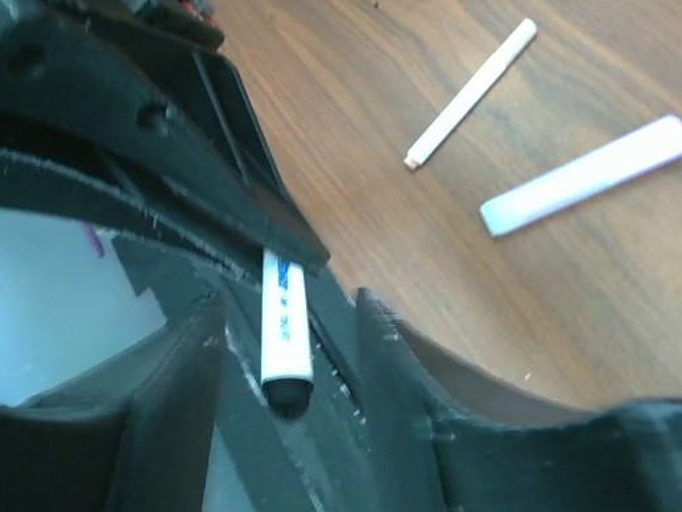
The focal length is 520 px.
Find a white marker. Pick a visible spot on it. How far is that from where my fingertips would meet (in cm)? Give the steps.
Where the fingertips would meet: at (287, 300), depth ≈ 14.9 cm
White marker: at (661, 143), depth ≈ 29.0 cm
Forward = object depth − fingertip depth = 29.0 − 14.9 = 14.1 cm
Right of the fingertips ≈ 21.0 cm
Down from the fingertips ≈ -7.1 cm
Total distance = √(forward² + right² + down²) = √(14.1² + 21.0² + (-7.1)²) = 26.3 cm
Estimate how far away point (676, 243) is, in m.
0.293
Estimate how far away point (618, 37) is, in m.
0.322
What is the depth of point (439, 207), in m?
0.359
